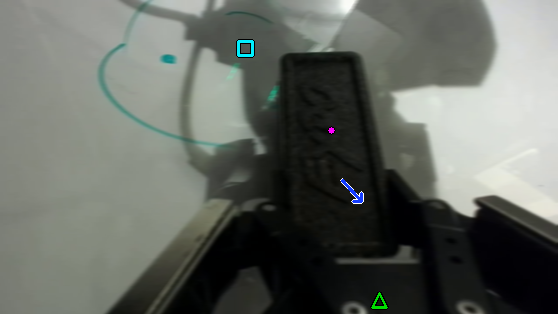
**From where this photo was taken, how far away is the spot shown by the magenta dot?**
159 millimeters

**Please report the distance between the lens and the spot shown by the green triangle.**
81 millimeters

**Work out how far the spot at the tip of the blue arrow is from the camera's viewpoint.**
142 millimeters

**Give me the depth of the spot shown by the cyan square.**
253 millimeters

